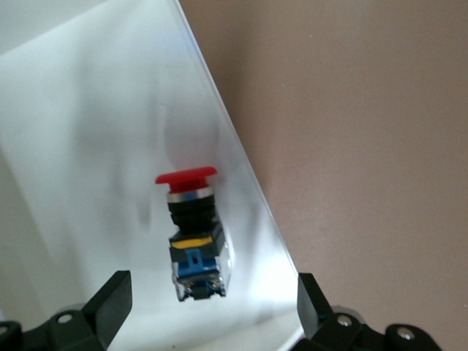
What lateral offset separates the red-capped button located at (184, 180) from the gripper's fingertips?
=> For the fingers to line up with the red-capped button located at (184, 180), the hand should shift 2.0 cm left.
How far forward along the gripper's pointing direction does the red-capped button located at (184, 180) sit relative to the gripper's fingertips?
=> The along-axis distance from the fingertips to the red-capped button located at (184, 180) works out to 1.5 cm.
